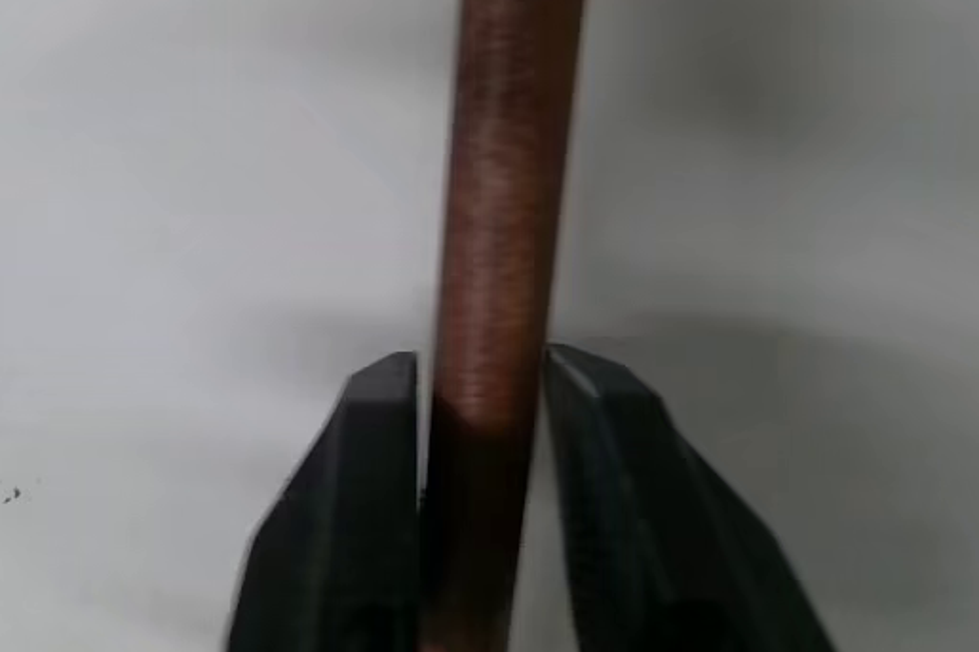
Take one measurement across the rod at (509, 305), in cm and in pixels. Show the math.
Physical span ≈ 1.2 cm
Endpoints: (439, 300), (547, 308)
Apparent span = √((547 - 439)² + (308 - 300)²) = 108 px
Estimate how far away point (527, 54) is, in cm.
7.6
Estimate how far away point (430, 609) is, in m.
0.089
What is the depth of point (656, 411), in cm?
7.5
